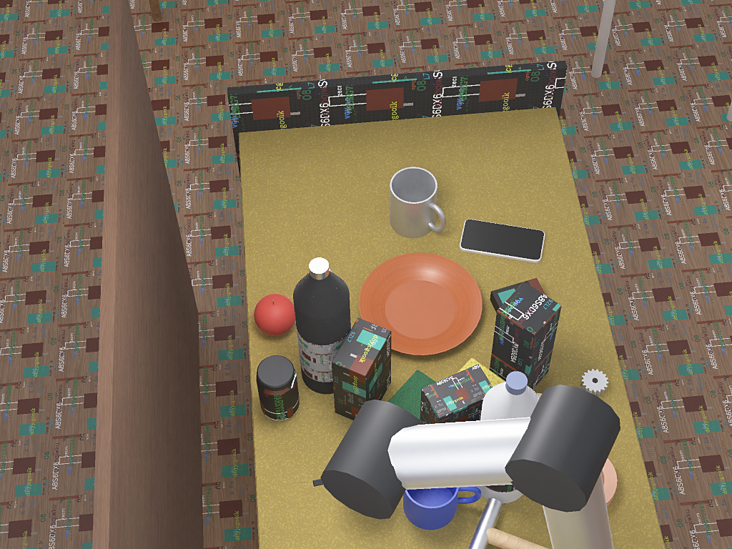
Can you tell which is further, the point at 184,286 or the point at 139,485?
the point at 184,286

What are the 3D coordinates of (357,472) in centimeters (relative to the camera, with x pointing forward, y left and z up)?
(144.8, 1.0, -22.9)

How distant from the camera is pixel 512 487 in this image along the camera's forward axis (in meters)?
1.953

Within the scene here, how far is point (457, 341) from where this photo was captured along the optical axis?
7.052ft

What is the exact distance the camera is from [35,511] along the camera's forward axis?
2703 millimetres

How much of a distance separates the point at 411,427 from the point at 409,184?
892mm

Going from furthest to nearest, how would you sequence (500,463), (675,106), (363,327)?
(675,106) > (363,327) > (500,463)

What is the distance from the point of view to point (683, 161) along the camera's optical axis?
324.6 cm

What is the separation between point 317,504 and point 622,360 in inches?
44.63

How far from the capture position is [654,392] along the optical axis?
9.351ft

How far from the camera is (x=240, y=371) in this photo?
2.899 m

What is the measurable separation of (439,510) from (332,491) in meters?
0.448

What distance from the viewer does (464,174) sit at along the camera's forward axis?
94.17 inches

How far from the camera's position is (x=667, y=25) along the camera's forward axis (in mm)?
3535

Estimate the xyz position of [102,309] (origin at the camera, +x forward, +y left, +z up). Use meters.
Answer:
(1.745, 0.367, -0.049)

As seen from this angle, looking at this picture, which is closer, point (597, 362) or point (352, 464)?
point (352, 464)

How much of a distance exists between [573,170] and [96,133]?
4.137 feet
